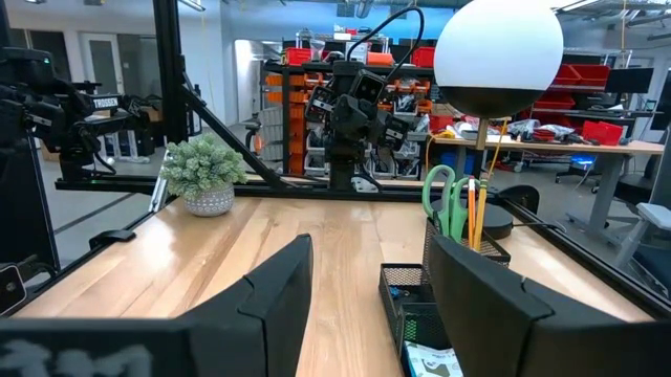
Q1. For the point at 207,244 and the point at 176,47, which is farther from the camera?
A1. The point at 176,47

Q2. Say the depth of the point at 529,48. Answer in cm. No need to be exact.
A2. Approx. 50 centimetres

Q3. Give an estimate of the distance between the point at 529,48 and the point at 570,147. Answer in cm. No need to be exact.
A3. Approx. 221 centimetres

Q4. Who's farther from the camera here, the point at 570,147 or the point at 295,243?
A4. The point at 570,147

